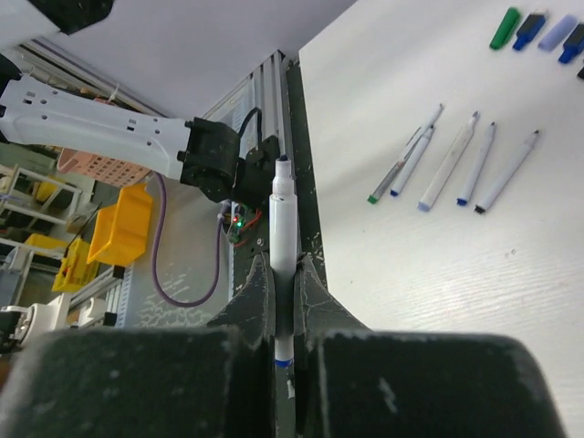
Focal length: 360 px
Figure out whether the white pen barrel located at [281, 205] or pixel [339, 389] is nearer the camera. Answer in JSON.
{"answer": "pixel [339, 389]"}
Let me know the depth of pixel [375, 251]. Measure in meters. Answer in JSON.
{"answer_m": 0.382}
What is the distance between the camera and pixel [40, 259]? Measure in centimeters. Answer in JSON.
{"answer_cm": 344.9}
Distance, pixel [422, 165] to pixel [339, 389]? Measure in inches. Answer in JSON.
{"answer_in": 14.9}
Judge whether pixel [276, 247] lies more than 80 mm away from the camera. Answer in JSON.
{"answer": true}
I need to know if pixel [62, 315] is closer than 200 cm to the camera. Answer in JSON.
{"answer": true}
